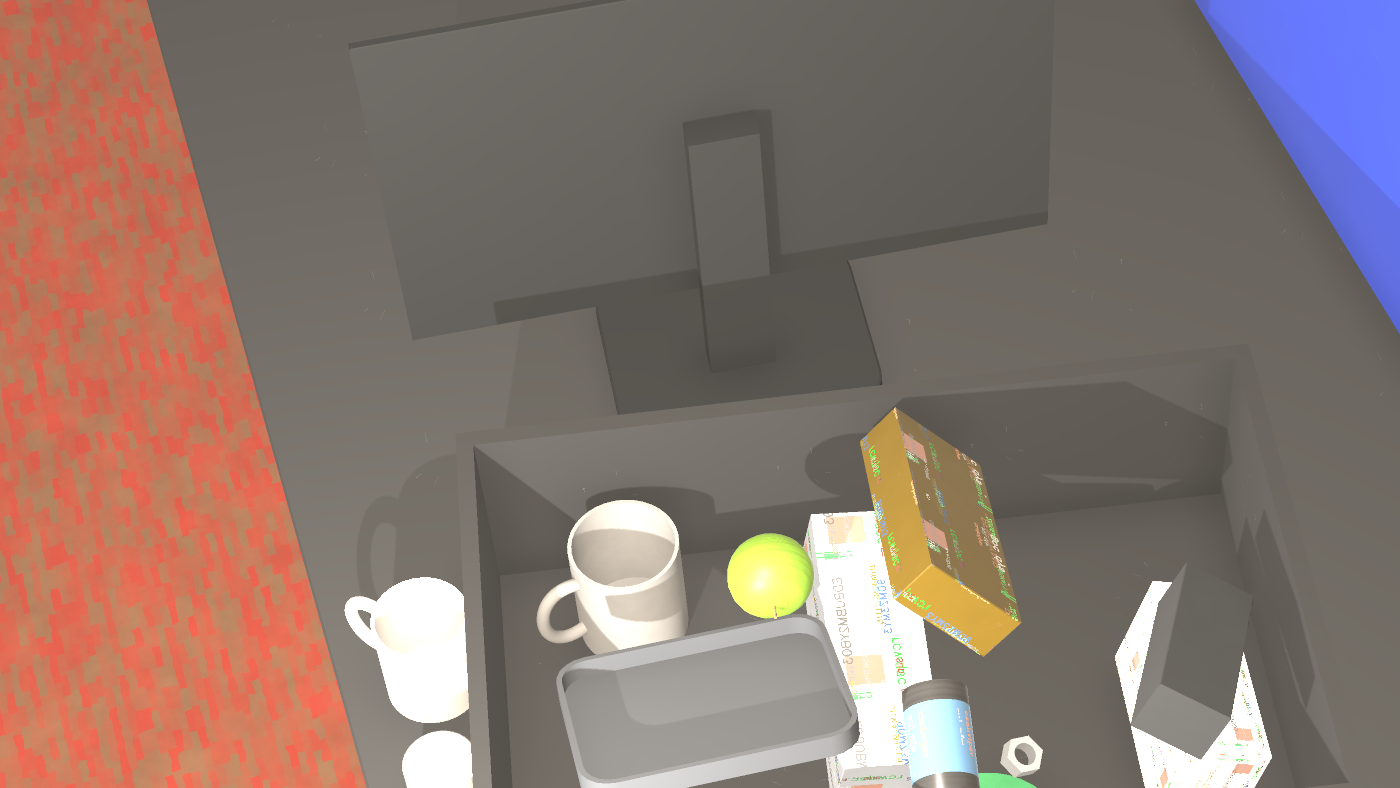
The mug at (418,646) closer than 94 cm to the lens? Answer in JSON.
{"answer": false}
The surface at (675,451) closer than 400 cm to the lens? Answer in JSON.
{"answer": true}
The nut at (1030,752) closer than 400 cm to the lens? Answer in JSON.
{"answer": true}
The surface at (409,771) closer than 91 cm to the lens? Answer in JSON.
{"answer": false}
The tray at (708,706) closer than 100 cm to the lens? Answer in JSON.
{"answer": false}
